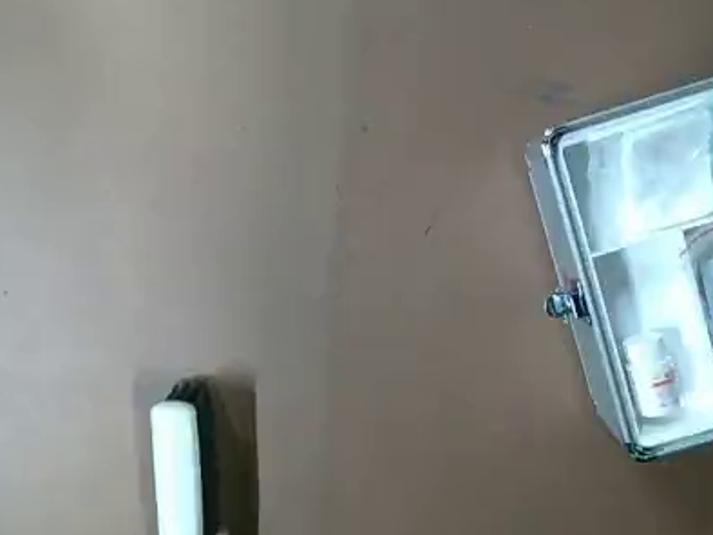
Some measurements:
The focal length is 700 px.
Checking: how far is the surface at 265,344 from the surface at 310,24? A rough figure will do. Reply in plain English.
11 inches or so.
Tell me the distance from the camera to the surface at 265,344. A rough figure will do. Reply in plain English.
The camera is 25 inches from the surface at 265,344.
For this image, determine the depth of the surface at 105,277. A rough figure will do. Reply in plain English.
Approximately 25 inches.
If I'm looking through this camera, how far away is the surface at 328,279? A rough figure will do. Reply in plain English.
24 inches.
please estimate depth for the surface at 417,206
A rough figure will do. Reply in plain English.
It's roughly 24 inches from the lens.
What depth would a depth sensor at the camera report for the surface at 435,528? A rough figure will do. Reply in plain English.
Around 24 inches.
